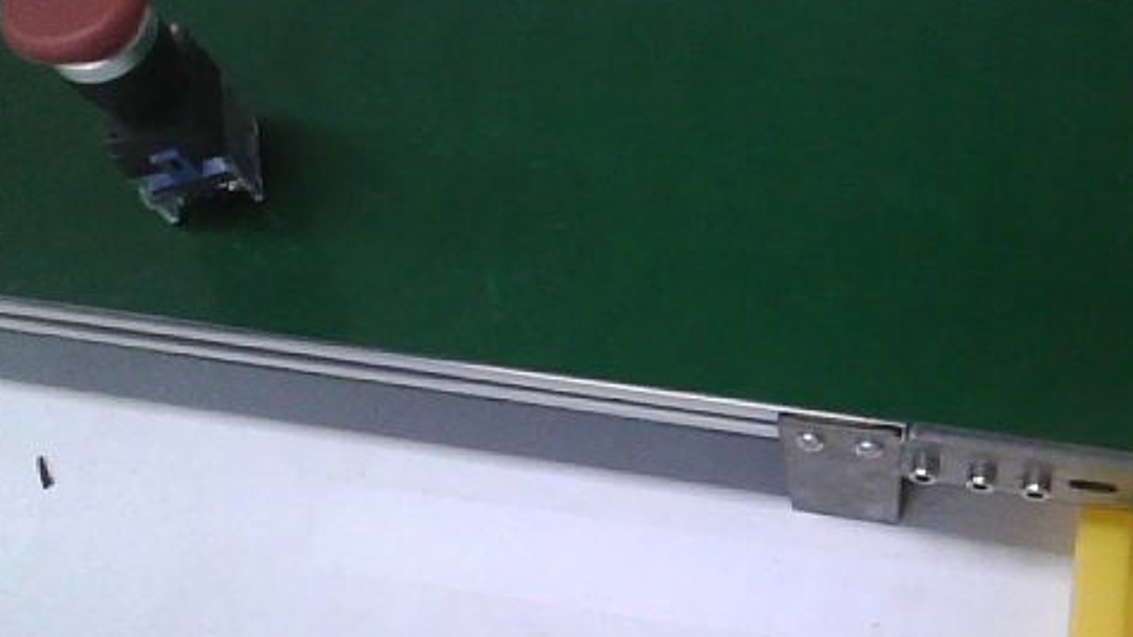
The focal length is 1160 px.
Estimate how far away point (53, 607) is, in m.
0.389
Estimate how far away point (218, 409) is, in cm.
41.1
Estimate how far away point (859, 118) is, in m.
0.333
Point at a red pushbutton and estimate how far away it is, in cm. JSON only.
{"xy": [75, 5], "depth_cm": 28.7}
